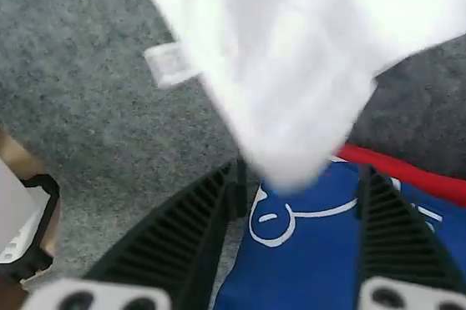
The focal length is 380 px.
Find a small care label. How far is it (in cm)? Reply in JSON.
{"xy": [170, 68], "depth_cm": 21.2}
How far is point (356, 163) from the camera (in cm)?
20.8
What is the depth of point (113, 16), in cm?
19.9
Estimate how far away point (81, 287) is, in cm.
7.1
